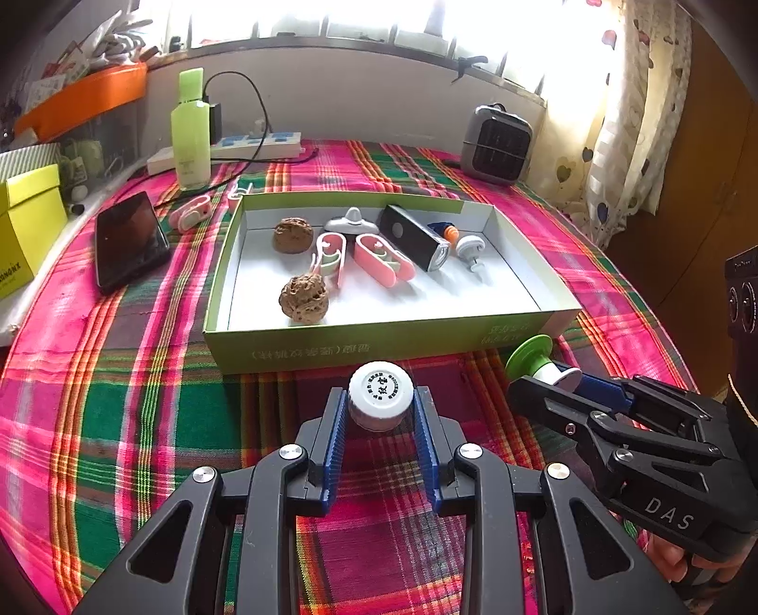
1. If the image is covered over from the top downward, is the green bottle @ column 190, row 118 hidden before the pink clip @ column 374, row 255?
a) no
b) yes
b
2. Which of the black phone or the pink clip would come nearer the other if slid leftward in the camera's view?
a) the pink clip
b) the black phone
a
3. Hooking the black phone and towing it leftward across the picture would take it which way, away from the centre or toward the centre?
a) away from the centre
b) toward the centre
a
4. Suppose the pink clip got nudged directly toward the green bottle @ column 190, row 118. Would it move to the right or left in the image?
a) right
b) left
b
